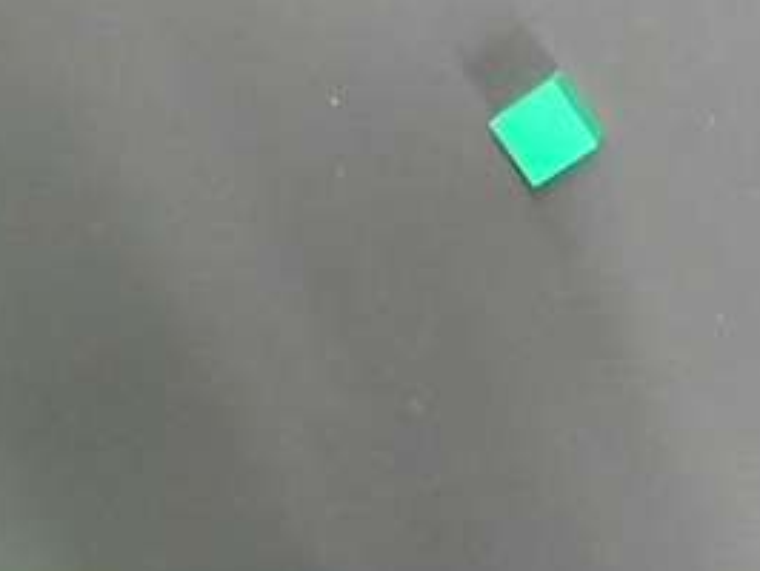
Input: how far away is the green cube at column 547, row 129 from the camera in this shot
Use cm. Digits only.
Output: 50.9
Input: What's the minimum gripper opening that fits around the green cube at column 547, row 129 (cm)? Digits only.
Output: 4.2
